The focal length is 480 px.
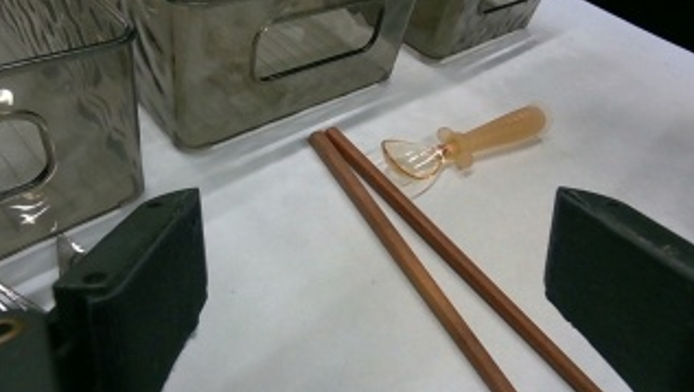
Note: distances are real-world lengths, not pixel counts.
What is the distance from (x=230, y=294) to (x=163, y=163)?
0.244ft

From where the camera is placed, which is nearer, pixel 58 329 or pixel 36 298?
pixel 58 329

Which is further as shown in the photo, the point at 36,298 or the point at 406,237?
the point at 406,237

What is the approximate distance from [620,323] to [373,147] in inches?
7.35

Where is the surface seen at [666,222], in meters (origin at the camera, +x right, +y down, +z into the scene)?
(0.179, 0.014, 0.268)

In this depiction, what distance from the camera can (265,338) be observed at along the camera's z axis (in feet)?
0.555

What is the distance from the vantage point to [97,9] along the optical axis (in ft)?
0.520

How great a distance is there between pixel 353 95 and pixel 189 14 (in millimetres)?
130

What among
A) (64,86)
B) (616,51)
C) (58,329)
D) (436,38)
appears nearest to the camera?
(58,329)

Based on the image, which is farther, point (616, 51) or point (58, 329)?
point (616, 51)

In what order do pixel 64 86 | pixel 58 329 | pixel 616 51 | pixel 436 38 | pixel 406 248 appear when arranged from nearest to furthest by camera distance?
pixel 58 329
pixel 64 86
pixel 406 248
pixel 436 38
pixel 616 51

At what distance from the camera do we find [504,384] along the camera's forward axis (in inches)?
6.85

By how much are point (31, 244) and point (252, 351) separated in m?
0.089

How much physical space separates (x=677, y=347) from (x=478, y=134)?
0.221 metres

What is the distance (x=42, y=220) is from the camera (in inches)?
6.45

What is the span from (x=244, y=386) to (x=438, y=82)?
0.232 m

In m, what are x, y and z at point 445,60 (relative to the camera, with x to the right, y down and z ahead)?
(0.070, -0.098, 0.338)

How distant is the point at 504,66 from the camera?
0.353 meters

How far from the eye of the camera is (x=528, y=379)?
18.2 centimetres

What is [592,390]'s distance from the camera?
0.597ft

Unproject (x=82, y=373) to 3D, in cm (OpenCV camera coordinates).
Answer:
(-3.5, 2.4, 6.2)

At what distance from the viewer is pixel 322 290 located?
0.616 feet

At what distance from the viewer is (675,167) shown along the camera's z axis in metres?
0.311
